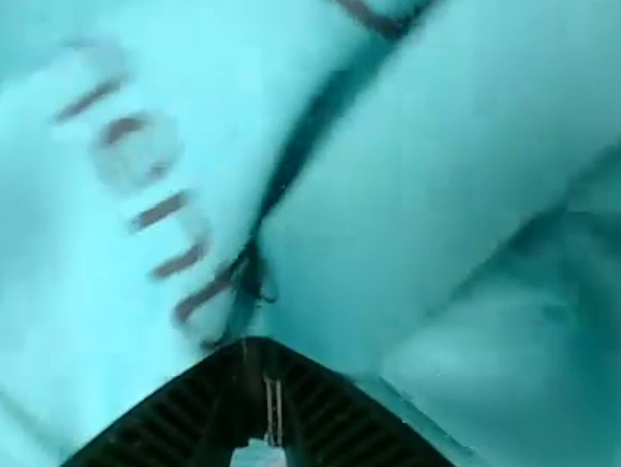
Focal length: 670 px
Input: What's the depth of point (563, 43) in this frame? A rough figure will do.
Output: That's 11 centimeters.
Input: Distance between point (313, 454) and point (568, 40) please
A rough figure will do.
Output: About 8 centimeters, straight-line.
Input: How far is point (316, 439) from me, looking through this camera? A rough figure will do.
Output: Its depth is about 10 centimeters.
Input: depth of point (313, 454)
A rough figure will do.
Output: Depth: 10 centimeters.
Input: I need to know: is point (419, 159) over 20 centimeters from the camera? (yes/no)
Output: No.
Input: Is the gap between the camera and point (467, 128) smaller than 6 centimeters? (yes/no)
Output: No.
